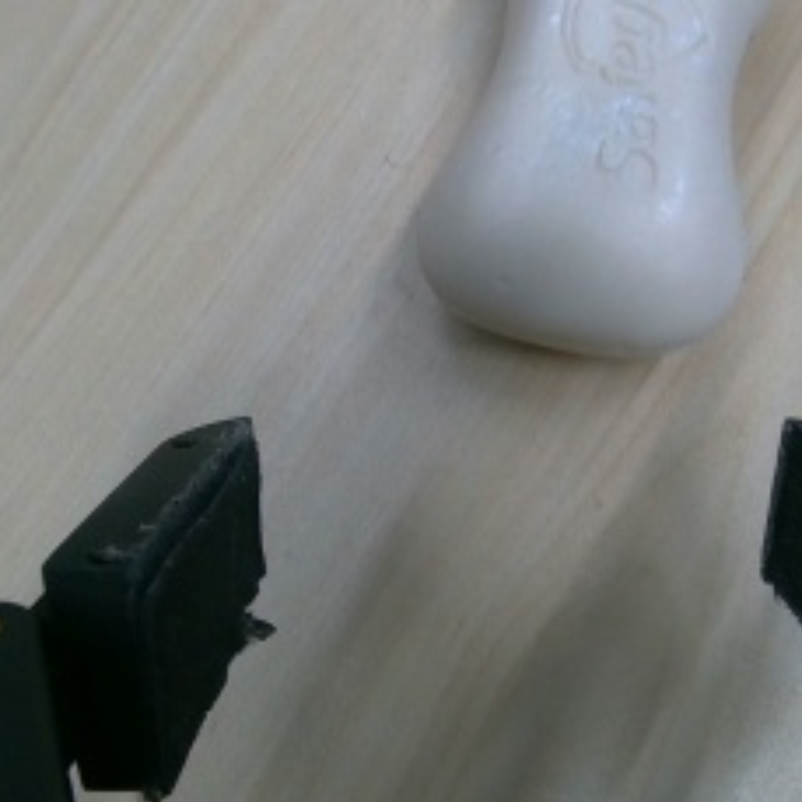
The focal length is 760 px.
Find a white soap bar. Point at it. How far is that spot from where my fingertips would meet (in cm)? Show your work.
Where the fingertips would meet: at (513, 471), depth ≈ 11.4 cm
White soap bar: at (579, 218), depth ≈ 10.8 cm
Forward = object depth − fingertip depth = 10.8 − 11.4 = -0.6 cm
Right of the fingertips ≈ 0.9 cm
Down from the fingertips ≈ -3.6 cm
Total distance = √(forward² + right² + down²) = √((-0.6)² + 0.9² + (-3.6)²) = 3.8 cm
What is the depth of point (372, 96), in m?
0.152
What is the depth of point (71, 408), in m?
0.143
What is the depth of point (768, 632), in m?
0.123
